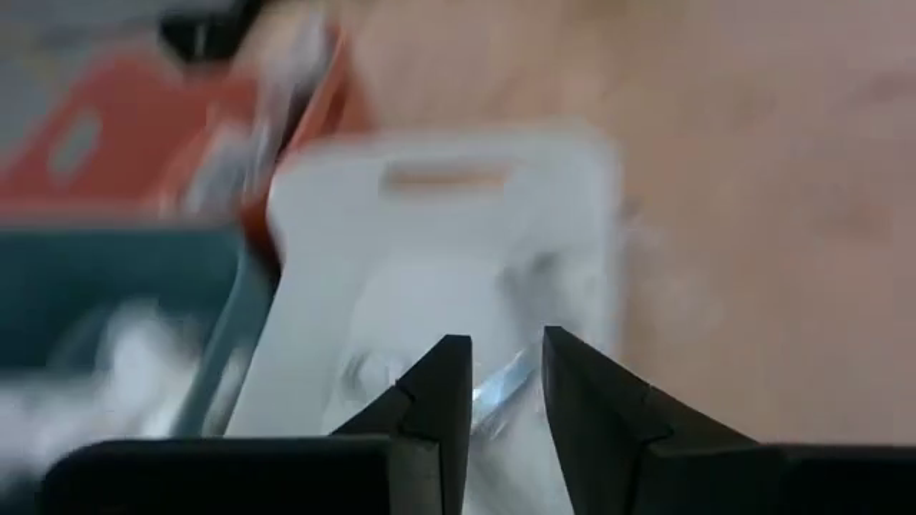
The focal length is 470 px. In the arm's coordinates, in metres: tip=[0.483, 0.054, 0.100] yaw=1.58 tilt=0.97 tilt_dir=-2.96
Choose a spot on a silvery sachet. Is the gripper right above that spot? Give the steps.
Silvery sachet: pixel (501, 386)
Where the gripper would land: (548, 441)
Gap right in the picture ≈ -0.018 m
Gap up in the picture ≈ 0.024 m
Picture right, in the arm's axes = (cos(yaw), sin(yaw)) = (cos(1.58), sin(1.58)) = (-0.009, 1.000)
Picture up, in the arm's axes = (-sin(yaw), cos(yaw)) = (-1.000, -0.009)
Move = gap right × picture right + gap up × picture up = -0.018 × (-0.009, 1.000) + 0.024 × (-1.000, -0.009) = (-0.024, -0.018) m
Target = tip + move = (0.483, 0.054) + (-0.024, -0.018) = (0.459, 0.036) m
Distance to move = √((-0.024)² + (-0.018)²) = 0.030 m
Lined up (within 0.02 m)? 0.030 ≥ 0.02, so no
